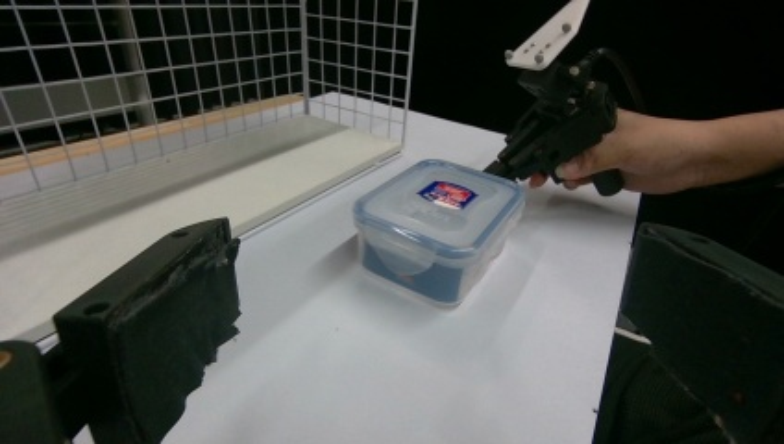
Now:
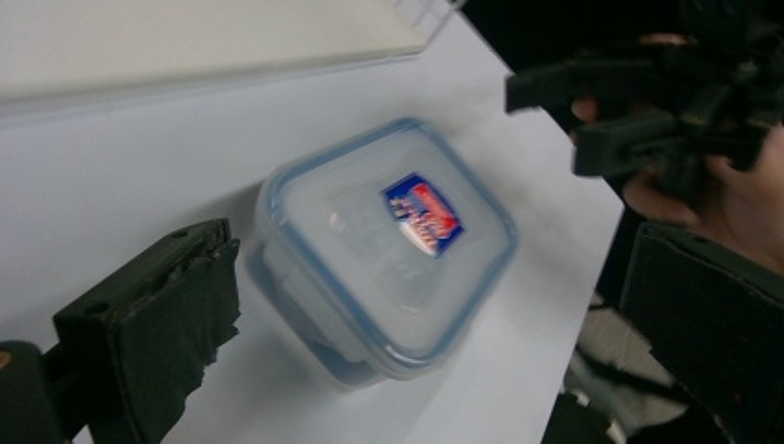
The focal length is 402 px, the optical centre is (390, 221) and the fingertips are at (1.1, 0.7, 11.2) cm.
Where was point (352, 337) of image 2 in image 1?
[423, 250]
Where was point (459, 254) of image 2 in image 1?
[478, 205]
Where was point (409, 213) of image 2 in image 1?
[437, 196]
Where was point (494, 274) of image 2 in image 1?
[509, 207]
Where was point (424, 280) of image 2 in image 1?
[458, 218]
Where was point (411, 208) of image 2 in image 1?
[438, 194]
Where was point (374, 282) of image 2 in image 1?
[427, 225]
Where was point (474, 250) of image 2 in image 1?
[488, 201]
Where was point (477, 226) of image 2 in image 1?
[488, 191]
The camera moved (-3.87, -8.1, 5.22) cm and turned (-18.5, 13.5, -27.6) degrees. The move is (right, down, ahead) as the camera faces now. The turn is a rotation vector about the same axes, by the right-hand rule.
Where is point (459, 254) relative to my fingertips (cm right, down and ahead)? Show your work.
Match in image 1: (478, 205)
Lens distortion: small
Corrected for the turn = (478, 205) rotated by (18.5, -13.5, 27.6) degrees = (416, 98)
Shift in y = 98 − 254 = -156 px
Pixels from centre = 98 − 221 = -123 px
Depth = (focal length × move down − pixels from centre × move ahead) / shift = (402 × (-8.1) − (-123) × 5.22) / (-156) = (-3256.2 − (-642.06)) / (-156) = -2614.14 / (-156) = 16.8 cm
Right of the camera = (x − centre x) × depth / focal length = (459 − 390) × 16.8 / 402 = 2.9 cm
Down from the camera = (y − centre y) × depth / focal length = (254 − 221) × 16.8 / 402 = 1.4 cm
From the fingertips = (right, down, depth) − fingertips = (2.9, 1.4, 16.8) − (1.1, 0.7, 11.2) = (1.8, 0.7, 5.6) cm
Between the fingers? no
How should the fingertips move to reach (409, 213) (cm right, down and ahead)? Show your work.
Match in image 1: (437, 196)
Lens distortion: small
Corrected for the turn = (437, 196) rotated by (18.5, -13.5, 27.6) degrees = (384, 67)
Shift in y = 67 − 213 = -146 px
Pixels from centre = 67 − 221 = -154 px
Depth = (focal length × move down − pixels from centre × move ahead) / shift = (402 × (-8.1) − (-154) × 5.22) / (-146) = (-3256.2 − (-803.88)) / (-146) = -2452.32 / (-146) = 16.8 cm
Right of the camera = (x − centre x) × depth / focal length = (409 − 390) × 16.8 / 402 = 0.8 cm
Down from the camera = (y − centre y) × depth / focal length = (213 − 221) × 16.8 / 402 = -0.3 cm
From the fingertips = (right, down, depth) − fingertips = (0.8, -0.3, 16.8) − (1.1, 0.7, 11.2) = (-0.3, -1.0, 5.6) cm
Between the fingers? no
